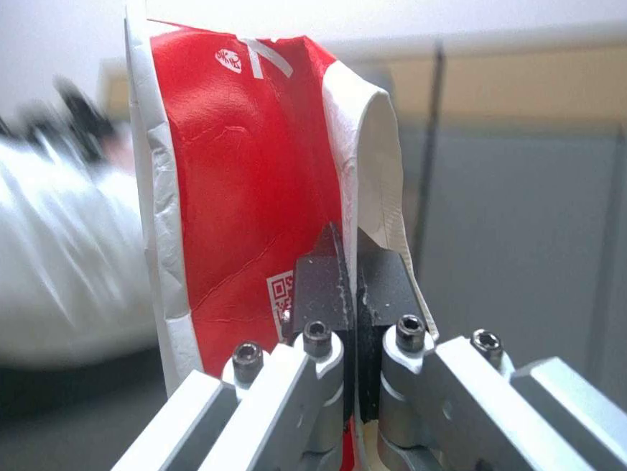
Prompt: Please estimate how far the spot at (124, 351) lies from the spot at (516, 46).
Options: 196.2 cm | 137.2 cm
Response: 137.2 cm

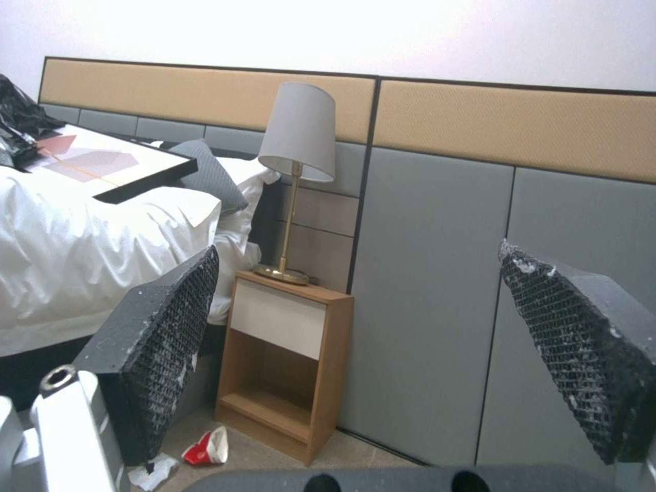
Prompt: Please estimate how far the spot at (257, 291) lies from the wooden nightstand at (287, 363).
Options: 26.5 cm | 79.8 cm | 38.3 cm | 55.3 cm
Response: 38.3 cm

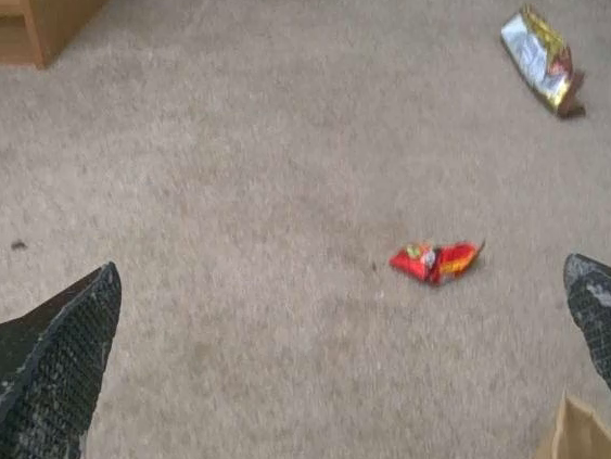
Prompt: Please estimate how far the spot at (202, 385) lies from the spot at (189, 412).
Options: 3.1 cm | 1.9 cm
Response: 1.9 cm

